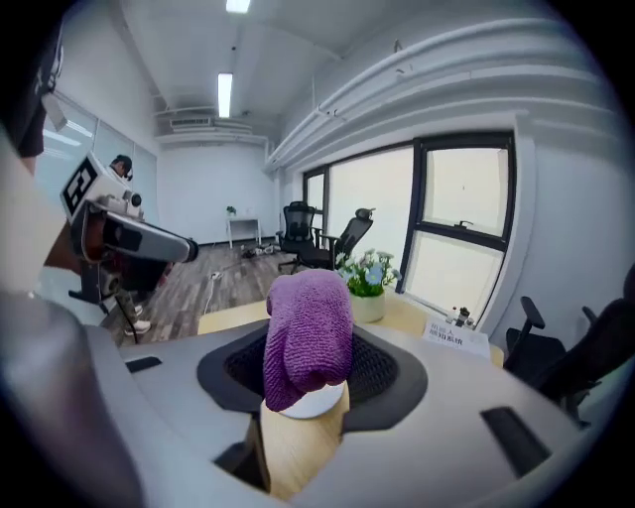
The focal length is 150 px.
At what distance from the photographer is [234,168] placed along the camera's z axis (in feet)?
10.957

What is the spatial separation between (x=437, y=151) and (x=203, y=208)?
4.522m

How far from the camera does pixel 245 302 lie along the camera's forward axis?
5.340 ft

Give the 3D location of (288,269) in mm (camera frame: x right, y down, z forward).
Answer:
(-412, 354, 2559)

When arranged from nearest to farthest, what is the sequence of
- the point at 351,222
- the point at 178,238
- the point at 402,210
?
the point at 178,238, the point at 402,210, the point at 351,222

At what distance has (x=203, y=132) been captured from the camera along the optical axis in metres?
2.430

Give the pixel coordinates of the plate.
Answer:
[310, 403]

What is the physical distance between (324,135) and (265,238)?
312.8cm

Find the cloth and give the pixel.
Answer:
(308, 335)

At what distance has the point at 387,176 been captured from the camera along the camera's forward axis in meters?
1.621

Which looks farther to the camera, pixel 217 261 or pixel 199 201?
pixel 199 201

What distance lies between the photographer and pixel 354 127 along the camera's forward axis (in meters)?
1.511

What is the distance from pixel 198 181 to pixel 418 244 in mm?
4558

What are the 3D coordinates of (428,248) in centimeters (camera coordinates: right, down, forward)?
(120.8, -0.4, 133.3)

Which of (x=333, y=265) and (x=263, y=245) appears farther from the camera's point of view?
(x=263, y=245)

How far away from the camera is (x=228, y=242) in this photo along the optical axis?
3784mm

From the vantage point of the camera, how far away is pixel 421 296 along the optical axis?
4.759 ft

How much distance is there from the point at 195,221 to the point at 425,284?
471.5cm

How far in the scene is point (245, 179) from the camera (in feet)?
11.618
